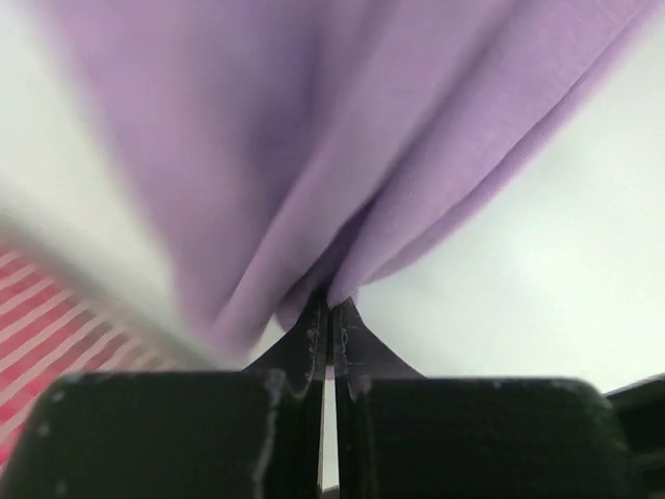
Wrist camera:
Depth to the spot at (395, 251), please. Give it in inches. I'd say 5.4 in.
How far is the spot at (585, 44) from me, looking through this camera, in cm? Around 9.7 cm.
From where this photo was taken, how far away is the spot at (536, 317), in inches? It's about 6.0 in away.
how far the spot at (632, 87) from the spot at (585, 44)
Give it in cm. Estimated: 2.0 cm.
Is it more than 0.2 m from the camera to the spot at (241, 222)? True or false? false
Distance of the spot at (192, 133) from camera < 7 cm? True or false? false
